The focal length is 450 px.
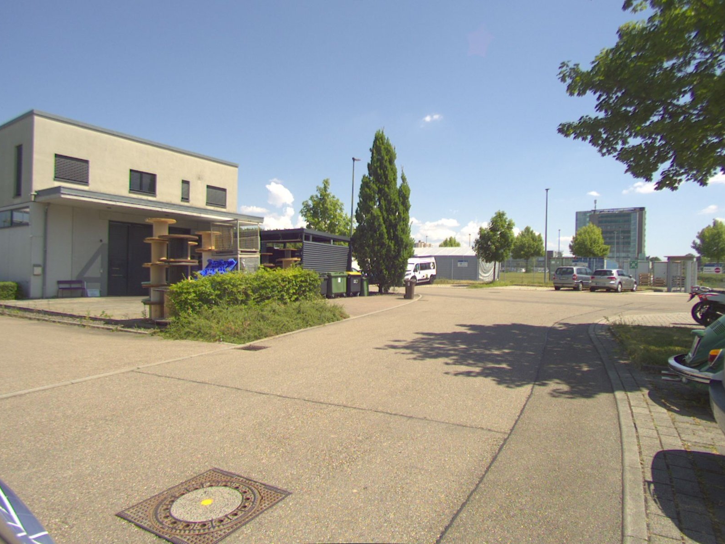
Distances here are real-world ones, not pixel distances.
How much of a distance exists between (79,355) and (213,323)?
9.22 feet

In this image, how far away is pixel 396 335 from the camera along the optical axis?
10.4 meters

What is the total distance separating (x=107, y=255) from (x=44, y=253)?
3.13 m

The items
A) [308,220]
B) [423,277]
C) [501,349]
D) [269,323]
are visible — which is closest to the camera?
[501,349]

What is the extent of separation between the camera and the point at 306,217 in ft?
106

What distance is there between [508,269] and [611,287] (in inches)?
484

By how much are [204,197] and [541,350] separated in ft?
87.4

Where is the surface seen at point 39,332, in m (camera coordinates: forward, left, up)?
(11.85, 8.48, -1.55)

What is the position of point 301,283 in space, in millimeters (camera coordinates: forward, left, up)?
(13807, 1874, -344)

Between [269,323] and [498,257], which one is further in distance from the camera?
[498,257]

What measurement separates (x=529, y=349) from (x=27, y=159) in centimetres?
2550

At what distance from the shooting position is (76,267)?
23.9 metres

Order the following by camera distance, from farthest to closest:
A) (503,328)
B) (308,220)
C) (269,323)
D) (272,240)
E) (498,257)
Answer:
(498,257), (308,220), (272,240), (503,328), (269,323)

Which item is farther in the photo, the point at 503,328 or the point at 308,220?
the point at 308,220

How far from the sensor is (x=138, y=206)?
23.6 metres

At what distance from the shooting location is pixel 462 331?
1111cm

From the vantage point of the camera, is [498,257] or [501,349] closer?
[501,349]

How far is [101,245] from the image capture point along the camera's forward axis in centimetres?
2492

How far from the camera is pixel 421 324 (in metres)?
12.7

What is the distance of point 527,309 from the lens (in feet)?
56.8

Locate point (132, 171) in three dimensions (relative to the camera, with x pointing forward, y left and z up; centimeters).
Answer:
(2630, 1339, 570)

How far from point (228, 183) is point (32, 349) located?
2434cm

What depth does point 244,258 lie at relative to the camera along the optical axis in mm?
12975
